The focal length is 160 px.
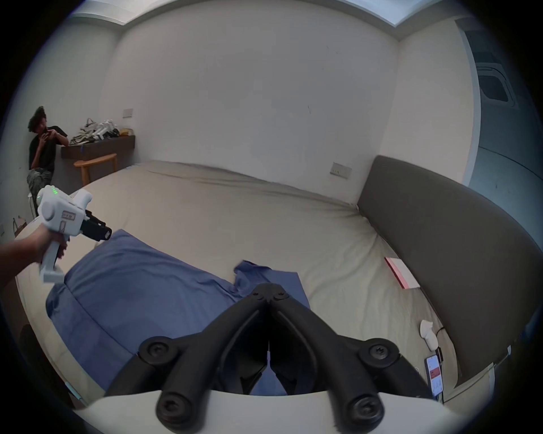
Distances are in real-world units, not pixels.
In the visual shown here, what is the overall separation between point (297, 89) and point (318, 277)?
1.257 metres

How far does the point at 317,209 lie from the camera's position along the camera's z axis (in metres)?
1.015

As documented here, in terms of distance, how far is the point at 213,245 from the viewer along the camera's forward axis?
1.649 feet

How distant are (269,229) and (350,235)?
45.0 centimetres

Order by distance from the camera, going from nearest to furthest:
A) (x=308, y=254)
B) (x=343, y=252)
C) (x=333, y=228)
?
(x=308, y=254)
(x=343, y=252)
(x=333, y=228)

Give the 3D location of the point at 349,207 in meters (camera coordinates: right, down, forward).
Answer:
(0.654, -0.081, 1.239)

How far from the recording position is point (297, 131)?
3.647 ft

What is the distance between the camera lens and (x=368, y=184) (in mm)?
1156

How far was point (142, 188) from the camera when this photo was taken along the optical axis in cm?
71.3

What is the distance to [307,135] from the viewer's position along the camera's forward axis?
1.119 meters

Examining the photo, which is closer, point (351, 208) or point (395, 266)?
point (395, 266)

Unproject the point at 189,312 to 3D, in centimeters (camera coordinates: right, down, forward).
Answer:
(-18.4, 21.4, 28.8)

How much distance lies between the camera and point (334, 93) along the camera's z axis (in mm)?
938

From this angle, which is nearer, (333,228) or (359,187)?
(333,228)

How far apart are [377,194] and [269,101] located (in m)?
1.068

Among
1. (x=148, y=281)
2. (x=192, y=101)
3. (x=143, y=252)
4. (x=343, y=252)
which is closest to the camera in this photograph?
(x=148, y=281)

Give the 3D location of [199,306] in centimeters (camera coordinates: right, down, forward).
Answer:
(-16.7, 20.7, 30.9)

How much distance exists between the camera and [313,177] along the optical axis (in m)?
1.268

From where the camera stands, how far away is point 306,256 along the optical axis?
569 millimetres

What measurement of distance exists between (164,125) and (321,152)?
1409 millimetres

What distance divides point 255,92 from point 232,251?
1.167m

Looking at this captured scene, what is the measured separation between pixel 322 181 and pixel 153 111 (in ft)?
5.610

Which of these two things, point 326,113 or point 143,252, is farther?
point 326,113
